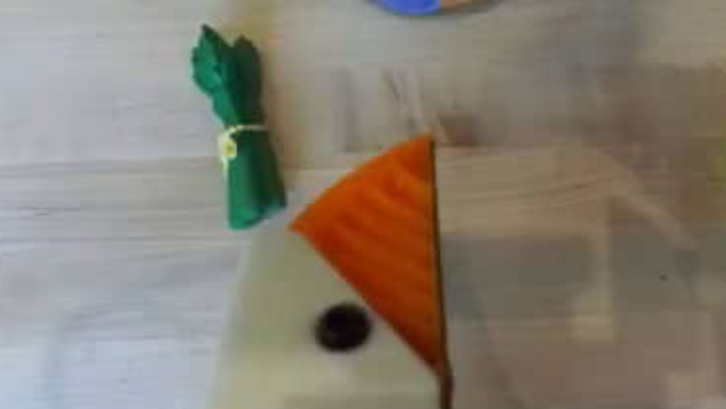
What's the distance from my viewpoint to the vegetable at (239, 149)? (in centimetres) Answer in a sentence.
The distance from the camera to the vegetable at (239, 149) is 37.6 cm.
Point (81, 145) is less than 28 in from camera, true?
yes
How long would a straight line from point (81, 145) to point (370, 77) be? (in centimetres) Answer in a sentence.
The direct distance between point (81, 145) and point (370, 77) works out to 16.1 cm.
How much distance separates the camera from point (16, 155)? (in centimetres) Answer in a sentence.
Point (16, 155) is at a depth of 40.0 cm.
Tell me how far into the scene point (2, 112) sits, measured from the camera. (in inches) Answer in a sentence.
Point (2, 112) lies at roughly 16.0 in from the camera.
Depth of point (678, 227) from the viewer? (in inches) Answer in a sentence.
The distance between the lens and point (678, 227) is 15.0 in.
